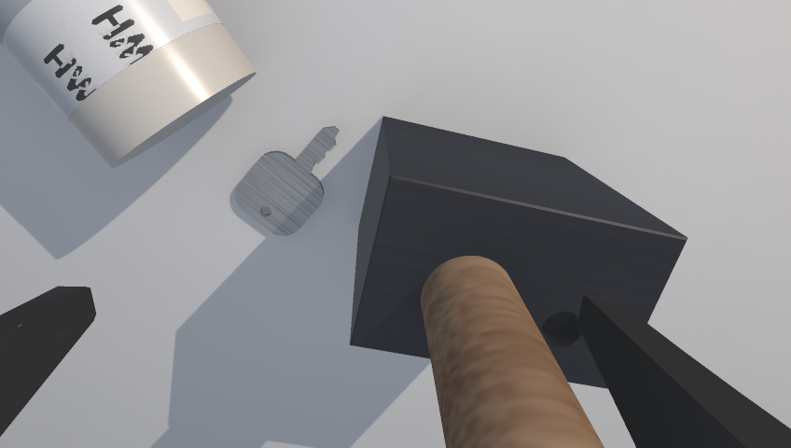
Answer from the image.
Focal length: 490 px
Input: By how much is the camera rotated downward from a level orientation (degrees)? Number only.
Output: 69
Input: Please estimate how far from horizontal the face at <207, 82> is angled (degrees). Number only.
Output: 44
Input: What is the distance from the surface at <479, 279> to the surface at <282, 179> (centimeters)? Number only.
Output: 9.8
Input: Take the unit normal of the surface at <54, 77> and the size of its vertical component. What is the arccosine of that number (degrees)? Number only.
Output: 27
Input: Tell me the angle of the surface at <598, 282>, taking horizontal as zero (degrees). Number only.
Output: 0
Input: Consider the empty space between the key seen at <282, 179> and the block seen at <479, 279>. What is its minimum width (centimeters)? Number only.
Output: 1.3
